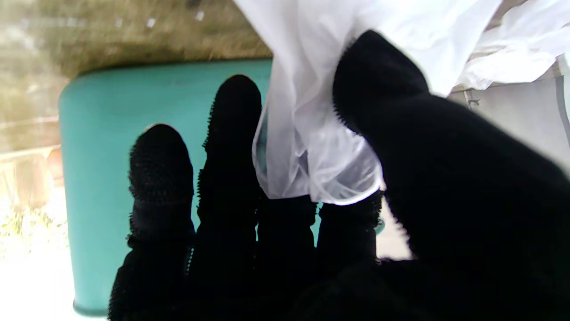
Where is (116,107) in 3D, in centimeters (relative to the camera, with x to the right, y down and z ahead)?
(-10.0, -3.2, 15.1)

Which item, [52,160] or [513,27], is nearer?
[513,27]

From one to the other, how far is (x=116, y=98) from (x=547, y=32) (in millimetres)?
372

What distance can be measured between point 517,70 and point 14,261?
33.80 inches

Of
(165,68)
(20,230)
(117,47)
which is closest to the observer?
(117,47)

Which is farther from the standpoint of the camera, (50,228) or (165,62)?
(50,228)

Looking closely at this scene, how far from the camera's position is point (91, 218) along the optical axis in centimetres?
14.7

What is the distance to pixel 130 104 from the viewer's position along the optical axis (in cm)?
15.3

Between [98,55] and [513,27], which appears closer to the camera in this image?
[98,55]

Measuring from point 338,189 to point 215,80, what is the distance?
0.118 meters

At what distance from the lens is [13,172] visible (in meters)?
0.435

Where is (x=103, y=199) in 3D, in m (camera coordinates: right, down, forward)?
(-0.105, 0.025, 0.147)

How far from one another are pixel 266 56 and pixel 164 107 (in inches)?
3.19

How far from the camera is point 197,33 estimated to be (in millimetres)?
135

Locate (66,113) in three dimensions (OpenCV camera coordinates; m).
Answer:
(-0.135, -0.030, 0.154)

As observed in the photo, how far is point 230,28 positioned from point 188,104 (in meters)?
0.055

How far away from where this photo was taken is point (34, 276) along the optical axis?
0.452 m

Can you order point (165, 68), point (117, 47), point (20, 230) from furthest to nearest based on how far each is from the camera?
point (20, 230), point (165, 68), point (117, 47)

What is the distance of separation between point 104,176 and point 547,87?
1.118 m

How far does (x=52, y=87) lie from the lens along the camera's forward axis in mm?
168

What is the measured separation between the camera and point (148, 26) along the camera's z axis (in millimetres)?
120

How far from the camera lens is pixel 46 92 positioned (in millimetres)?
175

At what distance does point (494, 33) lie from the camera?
0.622ft
